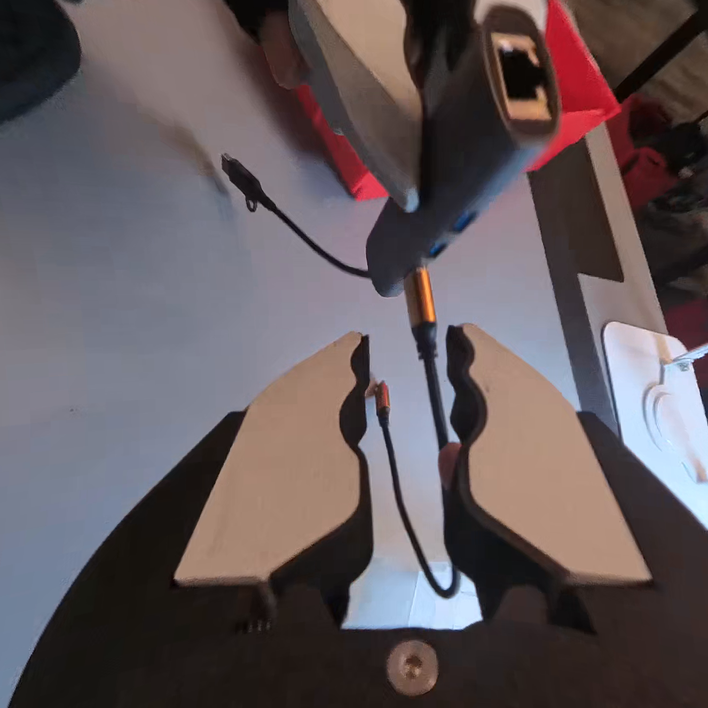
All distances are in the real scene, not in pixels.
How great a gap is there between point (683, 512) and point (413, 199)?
0.304 ft

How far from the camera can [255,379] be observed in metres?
0.289

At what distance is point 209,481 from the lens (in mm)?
81

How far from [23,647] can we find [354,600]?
158mm

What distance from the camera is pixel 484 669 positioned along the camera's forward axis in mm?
47

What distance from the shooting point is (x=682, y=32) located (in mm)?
1791

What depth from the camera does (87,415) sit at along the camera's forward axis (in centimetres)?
25.1

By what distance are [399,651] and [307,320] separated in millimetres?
276

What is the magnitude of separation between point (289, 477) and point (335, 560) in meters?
0.017

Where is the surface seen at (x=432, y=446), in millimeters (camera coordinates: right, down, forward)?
(62, 71, 321)

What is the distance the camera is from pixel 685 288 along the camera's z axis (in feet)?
6.306

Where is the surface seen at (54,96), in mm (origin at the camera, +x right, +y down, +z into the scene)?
(-183, -161, 305)

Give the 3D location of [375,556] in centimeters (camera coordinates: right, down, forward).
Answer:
(1.7, 13.3, 27.9)

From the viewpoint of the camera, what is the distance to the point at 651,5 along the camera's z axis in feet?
10.136

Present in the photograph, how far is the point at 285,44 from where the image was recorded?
4.88 inches

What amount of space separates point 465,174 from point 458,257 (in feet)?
1.026

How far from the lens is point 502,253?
0.422 meters
